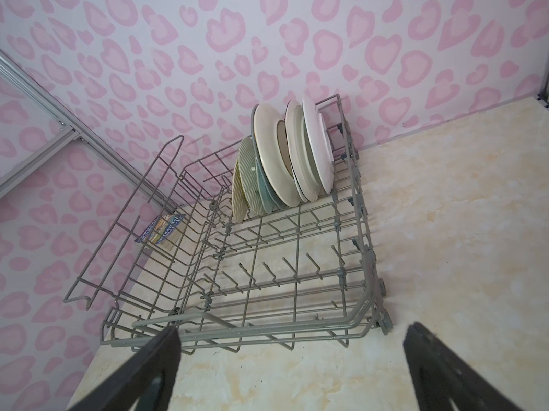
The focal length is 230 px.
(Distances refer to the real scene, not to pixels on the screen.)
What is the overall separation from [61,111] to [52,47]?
176 mm

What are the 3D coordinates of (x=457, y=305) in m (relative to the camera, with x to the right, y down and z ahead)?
(0.259, 0.133, 0.307)

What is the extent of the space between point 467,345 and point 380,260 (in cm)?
15.7

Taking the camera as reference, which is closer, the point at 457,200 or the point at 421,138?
the point at 457,200

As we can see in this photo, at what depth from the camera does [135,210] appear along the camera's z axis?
0.915 meters

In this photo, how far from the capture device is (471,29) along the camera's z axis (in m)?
0.420

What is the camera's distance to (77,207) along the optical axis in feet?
2.518

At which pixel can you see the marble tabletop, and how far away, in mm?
(479, 232), 344 mm

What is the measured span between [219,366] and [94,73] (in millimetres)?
765

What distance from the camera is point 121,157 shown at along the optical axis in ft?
2.861

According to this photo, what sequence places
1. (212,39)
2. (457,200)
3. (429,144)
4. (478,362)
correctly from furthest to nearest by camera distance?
(212,39)
(429,144)
(457,200)
(478,362)

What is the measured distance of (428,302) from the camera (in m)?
0.327

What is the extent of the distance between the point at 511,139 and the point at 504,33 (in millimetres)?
192

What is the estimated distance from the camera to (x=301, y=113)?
16.98 inches

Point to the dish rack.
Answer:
(248, 321)

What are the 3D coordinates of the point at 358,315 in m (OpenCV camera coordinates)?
(0.089, 0.110, 0.237)

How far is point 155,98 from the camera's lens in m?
0.682

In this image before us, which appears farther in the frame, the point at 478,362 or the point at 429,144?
the point at 429,144

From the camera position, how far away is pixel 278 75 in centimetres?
56.4
